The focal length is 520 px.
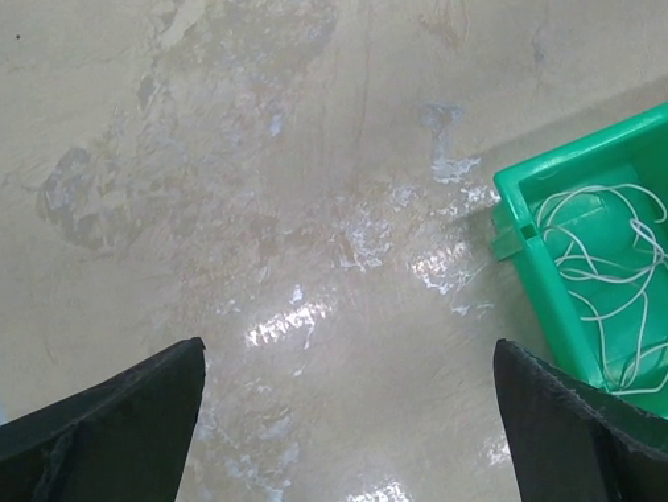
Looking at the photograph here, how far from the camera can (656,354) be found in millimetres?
307

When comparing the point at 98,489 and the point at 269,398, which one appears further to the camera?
the point at 269,398

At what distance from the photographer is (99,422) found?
3.73 inches

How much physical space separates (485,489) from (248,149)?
0.273 m

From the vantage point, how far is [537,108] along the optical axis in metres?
0.342

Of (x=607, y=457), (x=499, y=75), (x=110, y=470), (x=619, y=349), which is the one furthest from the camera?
(x=499, y=75)

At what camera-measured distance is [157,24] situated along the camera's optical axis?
0.382 meters

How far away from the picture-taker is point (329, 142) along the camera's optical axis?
0.356 metres

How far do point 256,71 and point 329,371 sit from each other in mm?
213

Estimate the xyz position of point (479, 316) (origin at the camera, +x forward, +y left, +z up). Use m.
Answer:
(0.329, -0.096, -0.043)

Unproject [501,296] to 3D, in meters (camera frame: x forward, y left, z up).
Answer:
(0.329, -0.110, -0.030)

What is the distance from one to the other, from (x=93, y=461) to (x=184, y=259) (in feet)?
0.895

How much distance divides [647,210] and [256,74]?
27.9 centimetres

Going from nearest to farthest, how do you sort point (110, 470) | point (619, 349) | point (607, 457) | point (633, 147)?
point (607, 457)
point (110, 470)
point (633, 147)
point (619, 349)

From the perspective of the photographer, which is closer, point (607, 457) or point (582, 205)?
point (607, 457)

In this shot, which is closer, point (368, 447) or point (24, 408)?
point (368, 447)

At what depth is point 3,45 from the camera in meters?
0.394

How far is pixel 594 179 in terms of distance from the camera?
1.062 feet

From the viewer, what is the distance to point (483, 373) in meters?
0.325

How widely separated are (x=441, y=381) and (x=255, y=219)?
0.164 m

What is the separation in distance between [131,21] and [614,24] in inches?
13.45

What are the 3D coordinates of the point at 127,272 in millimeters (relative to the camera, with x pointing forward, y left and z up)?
(361, 140, -15)

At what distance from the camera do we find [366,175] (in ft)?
1.148
